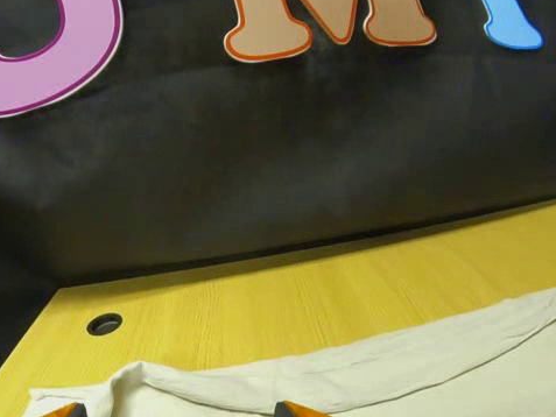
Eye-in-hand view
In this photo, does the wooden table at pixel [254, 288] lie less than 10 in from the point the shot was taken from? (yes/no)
no
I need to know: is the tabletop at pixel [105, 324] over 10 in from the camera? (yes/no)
yes
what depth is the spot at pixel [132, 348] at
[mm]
approx. 385 mm
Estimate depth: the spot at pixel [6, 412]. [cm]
approx. 26.4 cm
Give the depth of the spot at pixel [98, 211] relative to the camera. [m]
approx. 0.440 m
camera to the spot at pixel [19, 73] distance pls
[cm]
approx. 32.6 cm
